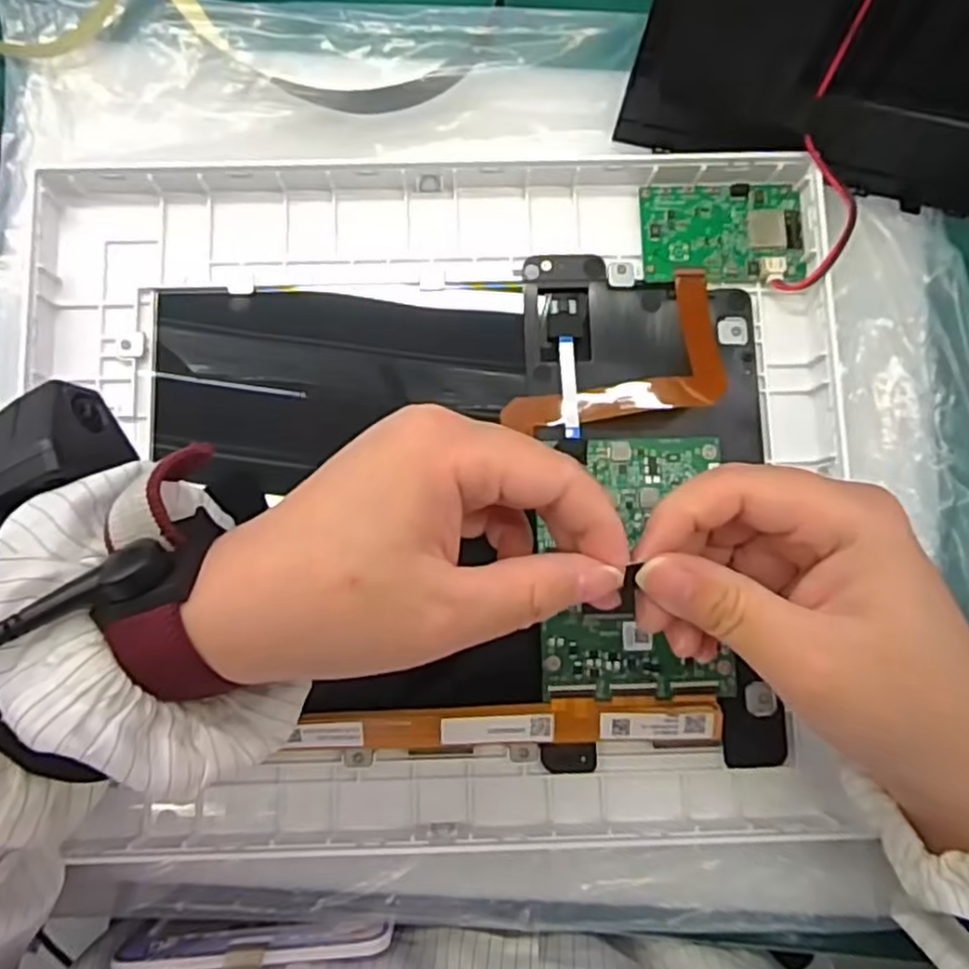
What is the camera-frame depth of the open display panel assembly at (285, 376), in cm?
28.4
